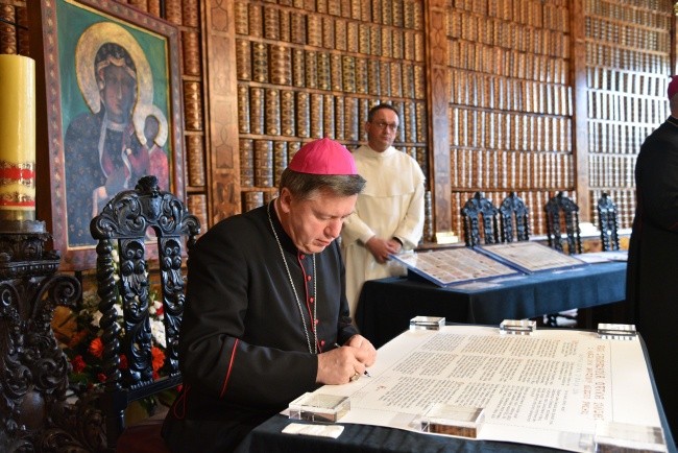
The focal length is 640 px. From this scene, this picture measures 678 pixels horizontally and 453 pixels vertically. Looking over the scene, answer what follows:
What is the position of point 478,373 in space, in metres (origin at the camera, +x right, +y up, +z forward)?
(0.34, -0.36, 1.54)

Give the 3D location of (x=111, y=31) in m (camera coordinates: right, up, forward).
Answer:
(-1.46, 1.25, 4.09)

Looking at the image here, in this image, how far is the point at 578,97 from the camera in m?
7.90

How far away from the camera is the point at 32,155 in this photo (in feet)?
6.72

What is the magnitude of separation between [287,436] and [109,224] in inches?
45.6

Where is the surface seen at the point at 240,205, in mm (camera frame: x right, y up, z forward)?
(-836, 181, 5395)

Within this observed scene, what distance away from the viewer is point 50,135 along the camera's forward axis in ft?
11.5

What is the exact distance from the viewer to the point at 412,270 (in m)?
3.81

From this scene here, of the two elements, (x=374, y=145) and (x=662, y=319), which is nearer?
(x=662, y=319)

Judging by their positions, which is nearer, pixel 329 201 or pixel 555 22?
pixel 329 201

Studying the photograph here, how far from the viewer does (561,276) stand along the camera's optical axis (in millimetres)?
4031

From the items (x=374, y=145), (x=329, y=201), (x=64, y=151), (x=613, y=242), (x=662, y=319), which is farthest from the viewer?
(x=613, y=242)

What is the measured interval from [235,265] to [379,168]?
309 cm

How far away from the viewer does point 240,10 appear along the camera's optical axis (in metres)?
5.35

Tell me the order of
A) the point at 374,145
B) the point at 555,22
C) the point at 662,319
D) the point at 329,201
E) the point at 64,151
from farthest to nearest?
the point at 555,22 > the point at 374,145 > the point at 64,151 > the point at 662,319 > the point at 329,201

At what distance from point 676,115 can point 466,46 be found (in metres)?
4.06

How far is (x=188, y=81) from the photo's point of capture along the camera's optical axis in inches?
199

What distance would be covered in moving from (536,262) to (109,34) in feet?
10.4

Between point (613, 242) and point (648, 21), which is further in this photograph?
point (648, 21)

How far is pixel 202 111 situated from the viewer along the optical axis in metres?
5.15

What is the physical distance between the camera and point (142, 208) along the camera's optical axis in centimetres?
218

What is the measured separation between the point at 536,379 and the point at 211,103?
417 centimetres

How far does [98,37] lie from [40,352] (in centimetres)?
259
